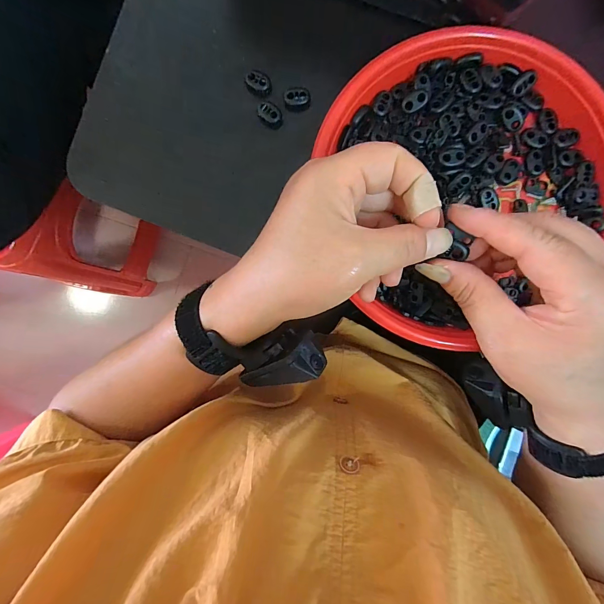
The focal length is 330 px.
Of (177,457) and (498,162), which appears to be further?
(498,162)

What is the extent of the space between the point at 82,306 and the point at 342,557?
4.062 ft

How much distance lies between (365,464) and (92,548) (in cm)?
15.4

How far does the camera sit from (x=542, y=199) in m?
0.27

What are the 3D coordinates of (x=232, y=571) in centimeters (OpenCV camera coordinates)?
(-3.1, 12.1, 14.7)

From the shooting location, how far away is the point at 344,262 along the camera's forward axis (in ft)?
0.54

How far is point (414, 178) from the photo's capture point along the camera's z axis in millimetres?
173

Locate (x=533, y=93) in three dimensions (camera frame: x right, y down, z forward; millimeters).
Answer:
(188, -169, 268)

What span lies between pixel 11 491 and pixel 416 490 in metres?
0.24

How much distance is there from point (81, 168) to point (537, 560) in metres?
0.44

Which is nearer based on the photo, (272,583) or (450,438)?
(272,583)

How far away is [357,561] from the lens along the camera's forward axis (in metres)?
0.18

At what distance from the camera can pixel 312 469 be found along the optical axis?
20.8 centimetres

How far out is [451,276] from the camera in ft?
0.64

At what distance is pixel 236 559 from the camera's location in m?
0.15

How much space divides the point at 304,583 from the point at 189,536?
62 millimetres

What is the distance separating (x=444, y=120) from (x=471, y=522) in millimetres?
284

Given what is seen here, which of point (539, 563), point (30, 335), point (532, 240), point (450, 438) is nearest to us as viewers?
point (532, 240)

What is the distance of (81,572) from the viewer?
0.497ft

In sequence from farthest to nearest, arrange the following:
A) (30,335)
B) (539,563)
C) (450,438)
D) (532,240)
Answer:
(30,335) → (450,438) → (539,563) → (532,240)

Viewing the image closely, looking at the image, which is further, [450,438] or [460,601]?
[450,438]

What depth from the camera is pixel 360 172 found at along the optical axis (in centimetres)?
16.6

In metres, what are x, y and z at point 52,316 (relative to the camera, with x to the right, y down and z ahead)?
(-0.819, 0.049, 1.081)
